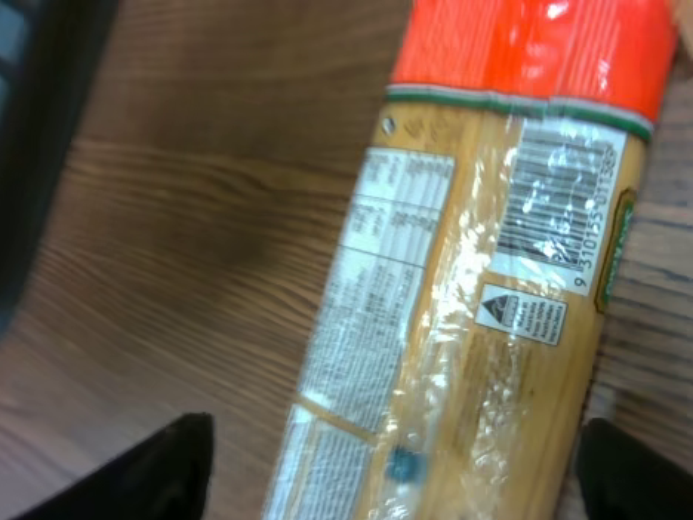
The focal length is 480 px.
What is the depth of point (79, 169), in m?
0.30
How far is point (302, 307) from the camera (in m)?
0.19
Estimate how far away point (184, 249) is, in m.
0.23
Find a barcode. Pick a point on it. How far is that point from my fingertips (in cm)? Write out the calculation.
Where the fingertips would meet: at (397, 441), depth: about 9.5 cm
Barcode: at (566, 156), depth: about 12.6 cm
Ahead = object depth - fingertip depth = 12.6 - 9.5 = 3.1 cm
Right of the fingertips: about 4.4 cm
Down from the fingertips: about -6.3 cm
Total distance = sqrt(ahead^2 + right^2 + down^2) = sqrt(3.1^2 + 4.4^2 + (-6.3)^2) = 8.3 cm
